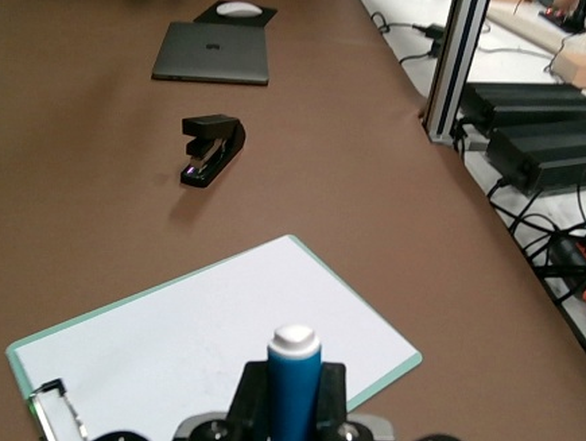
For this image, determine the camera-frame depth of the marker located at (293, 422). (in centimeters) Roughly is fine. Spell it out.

fifteen centimetres

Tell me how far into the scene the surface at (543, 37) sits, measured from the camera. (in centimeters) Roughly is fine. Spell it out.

one hundred forty-three centimetres

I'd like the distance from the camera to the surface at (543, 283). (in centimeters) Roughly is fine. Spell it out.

sixty centimetres

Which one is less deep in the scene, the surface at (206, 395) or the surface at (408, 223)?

the surface at (206, 395)

